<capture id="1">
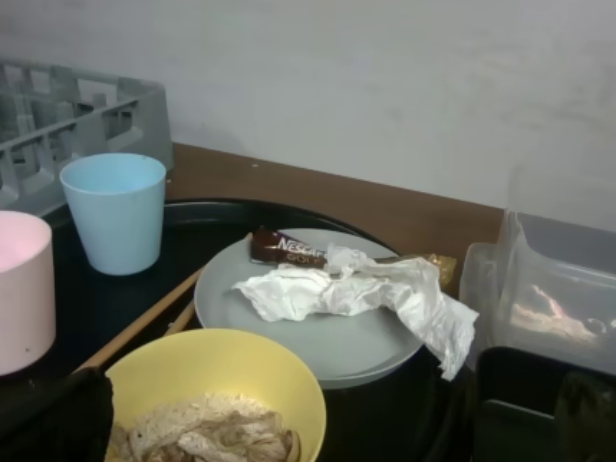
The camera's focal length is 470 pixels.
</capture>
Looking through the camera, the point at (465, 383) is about 322 mm away.
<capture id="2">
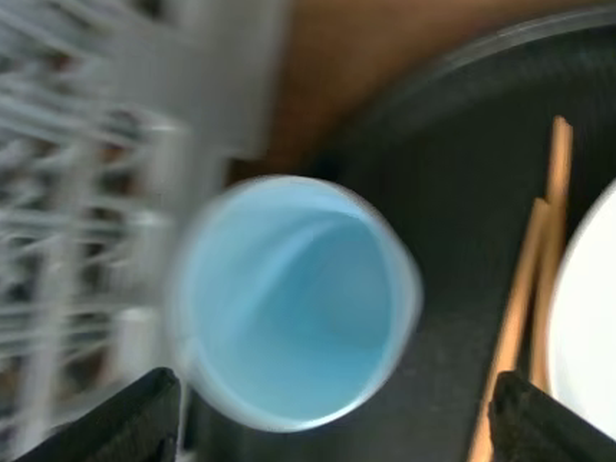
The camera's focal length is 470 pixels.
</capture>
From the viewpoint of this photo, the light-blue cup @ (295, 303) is 183 mm away.
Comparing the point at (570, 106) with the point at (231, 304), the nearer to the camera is the point at (231, 304).
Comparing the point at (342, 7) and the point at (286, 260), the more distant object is the point at (342, 7).
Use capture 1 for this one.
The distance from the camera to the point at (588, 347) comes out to 306 mm.
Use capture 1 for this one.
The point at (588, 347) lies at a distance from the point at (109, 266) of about 362 mm.
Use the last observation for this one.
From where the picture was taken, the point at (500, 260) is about 197 mm away.
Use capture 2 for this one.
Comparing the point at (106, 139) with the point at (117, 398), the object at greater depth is the point at (106, 139).
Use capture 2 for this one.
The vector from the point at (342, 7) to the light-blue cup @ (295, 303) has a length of 160 mm.
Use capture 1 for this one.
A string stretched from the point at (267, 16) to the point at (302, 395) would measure 472 mm.
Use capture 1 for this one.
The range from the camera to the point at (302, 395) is 269 mm.
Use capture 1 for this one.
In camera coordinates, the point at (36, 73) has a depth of 617 mm.
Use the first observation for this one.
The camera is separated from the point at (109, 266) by 386 mm.
